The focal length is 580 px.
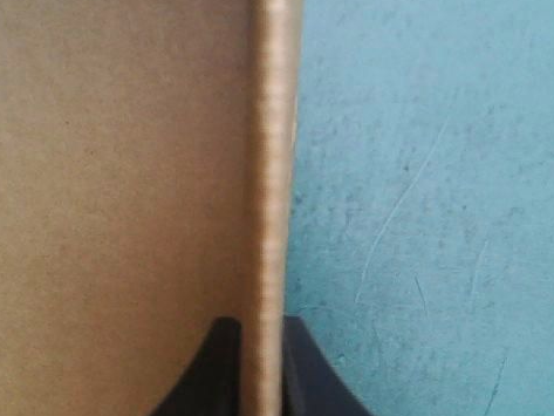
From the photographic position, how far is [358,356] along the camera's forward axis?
258 mm

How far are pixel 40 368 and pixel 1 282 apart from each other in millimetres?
30

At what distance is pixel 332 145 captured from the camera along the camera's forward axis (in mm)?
267

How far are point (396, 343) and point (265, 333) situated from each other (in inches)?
7.25

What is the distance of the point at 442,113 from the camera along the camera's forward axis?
0.887 ft

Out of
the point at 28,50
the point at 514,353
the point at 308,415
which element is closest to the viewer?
the point at 308,415

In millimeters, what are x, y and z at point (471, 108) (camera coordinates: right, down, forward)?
(89, -46, 271)

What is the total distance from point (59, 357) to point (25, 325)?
0.049ft

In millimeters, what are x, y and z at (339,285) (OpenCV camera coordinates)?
(28, 35, 261)

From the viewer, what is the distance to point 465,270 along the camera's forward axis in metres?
0.264

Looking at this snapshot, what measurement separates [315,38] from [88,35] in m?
0.132

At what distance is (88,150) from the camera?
17.3cm

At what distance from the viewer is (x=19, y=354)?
0.592 ft

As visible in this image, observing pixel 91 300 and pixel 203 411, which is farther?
pixel 91 300

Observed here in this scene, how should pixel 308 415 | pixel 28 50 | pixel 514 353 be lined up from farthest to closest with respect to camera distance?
pixel 514 353, pixel 28 50, pixel 308 415

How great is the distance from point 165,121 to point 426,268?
0.480ft

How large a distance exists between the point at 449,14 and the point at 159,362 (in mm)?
204

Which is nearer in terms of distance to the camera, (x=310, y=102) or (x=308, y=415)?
(x=308, y=415)

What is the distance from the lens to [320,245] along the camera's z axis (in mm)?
263

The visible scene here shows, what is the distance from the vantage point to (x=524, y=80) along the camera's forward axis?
273 mm

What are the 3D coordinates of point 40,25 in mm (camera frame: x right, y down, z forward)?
(-69, -53, 166)

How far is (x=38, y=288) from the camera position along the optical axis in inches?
7.02

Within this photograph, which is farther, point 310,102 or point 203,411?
point 310,102
